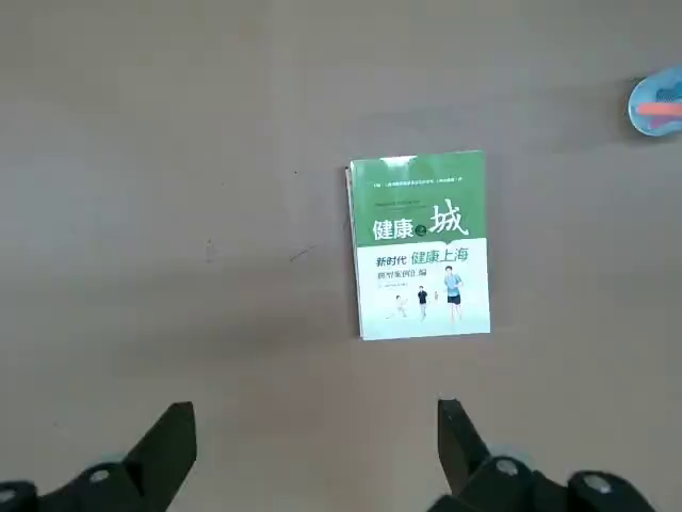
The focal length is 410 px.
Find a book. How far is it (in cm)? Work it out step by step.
Position in the image: (418, 207)
Opposite edges: (414, 156), (426, 334)
Apparent size = √((426 − 414)² + (334 − 156)²) = 178 px
Physical size ≈ 23.7 cm
Depth = focal length × physical size ÷ apparent size = 410 × 23.7 ÷ 178 = 54.6 cm
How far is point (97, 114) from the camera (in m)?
0.562
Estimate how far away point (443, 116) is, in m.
0.566
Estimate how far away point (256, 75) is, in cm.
55.8
